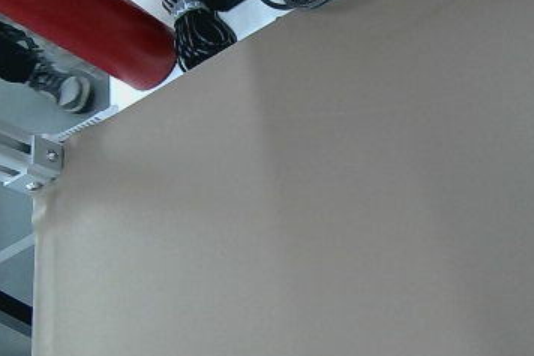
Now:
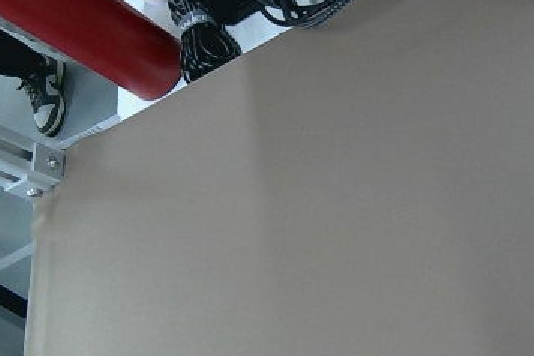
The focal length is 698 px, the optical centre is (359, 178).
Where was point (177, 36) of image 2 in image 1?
[169, 25]
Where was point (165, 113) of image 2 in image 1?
[164, 101]
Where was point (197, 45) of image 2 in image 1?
[191, 33]
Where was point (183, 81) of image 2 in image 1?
[178, 70]
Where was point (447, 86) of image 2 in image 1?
[455, 63]
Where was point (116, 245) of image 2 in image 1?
[121, 236]
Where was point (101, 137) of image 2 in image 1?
[99, 128]
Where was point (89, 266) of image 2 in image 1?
[94, 258]
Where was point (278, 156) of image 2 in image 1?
[284, 140]
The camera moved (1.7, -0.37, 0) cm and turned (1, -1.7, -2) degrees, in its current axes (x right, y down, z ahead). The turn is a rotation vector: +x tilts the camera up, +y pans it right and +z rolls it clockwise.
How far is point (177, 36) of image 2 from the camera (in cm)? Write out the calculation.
Same point in image 1: (169, 25)
Lens distortion: small
With the camera's turn undone = (169, 25) rotated by (-1, 1.7, 2) degrees = (197, 33)
Shift in x = 197 - 177 = 20 px
Pixels from centre = 197 - 359 = -162 px
Depth = (focal length * move right - pixels from centre * move ahead) / shift = (698 * 1.7 - (-162) * 0) / 20 = (1186.6 - 0) / 20 = 1186.6 / 20 = 59.3 cm
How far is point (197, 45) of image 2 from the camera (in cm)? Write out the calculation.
Same point in image 1: (191, 33)
Lens distortion: small
With the camera's turn undone = (191, 33) rotated by (-1, 1.7, 2) degrees = (218, 41)
Shift in x = 218 - 197 = 21 px
Pixels from centre = 218 - 359 = -141 px
Depth = (focal length * move right - pixels from centre * move ahead) / shift = (698 * 1.7 - (-141) * 0) / 21 = (1186.6 - 0) / 21 = 1186.6 / 21 = 56.5 cm
